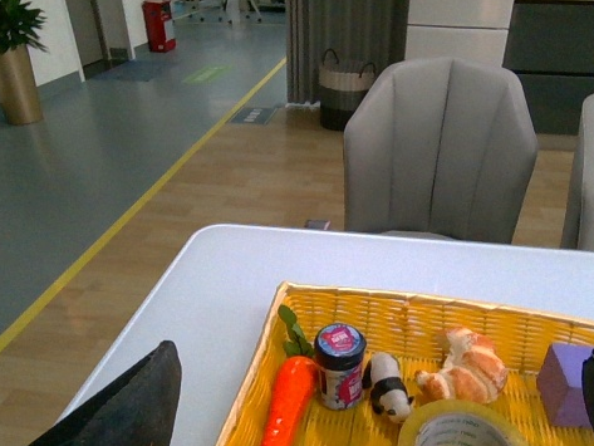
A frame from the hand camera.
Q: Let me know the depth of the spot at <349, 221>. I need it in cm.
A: The depth is 117 cm.
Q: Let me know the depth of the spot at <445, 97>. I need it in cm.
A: The depth is 105 cm.
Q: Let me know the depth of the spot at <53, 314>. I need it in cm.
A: The depth is 188 cm.
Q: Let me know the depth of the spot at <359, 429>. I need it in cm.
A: The depth is 48 cm.
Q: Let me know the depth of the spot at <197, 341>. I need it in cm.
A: The depth is 63 cm.
